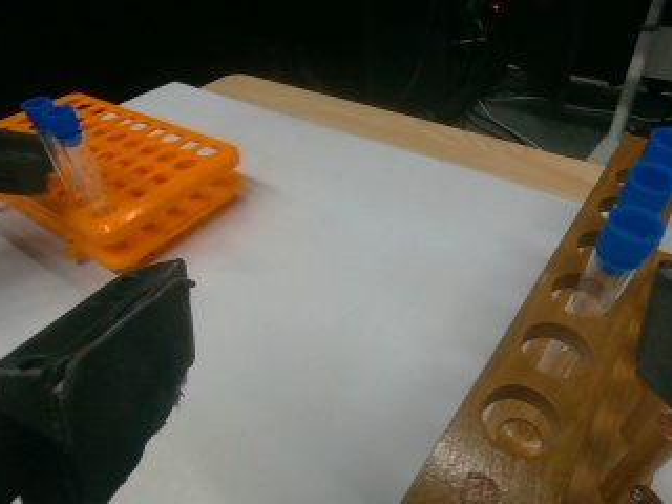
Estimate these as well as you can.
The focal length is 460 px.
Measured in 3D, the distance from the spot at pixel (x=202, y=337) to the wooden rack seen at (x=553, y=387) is 0.21 meters.
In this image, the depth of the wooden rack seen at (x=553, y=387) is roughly 0.14 meters.
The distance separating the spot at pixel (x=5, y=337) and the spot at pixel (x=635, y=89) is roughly 1.66 meters.
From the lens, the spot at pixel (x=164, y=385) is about 0.08 meters away.
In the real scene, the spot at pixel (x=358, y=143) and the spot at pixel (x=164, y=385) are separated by 0.39 meters, point to point.
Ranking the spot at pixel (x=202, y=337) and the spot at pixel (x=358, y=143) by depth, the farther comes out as the spot at pixel (x=358, y=143).
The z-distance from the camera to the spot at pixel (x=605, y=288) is 0.15 meters.
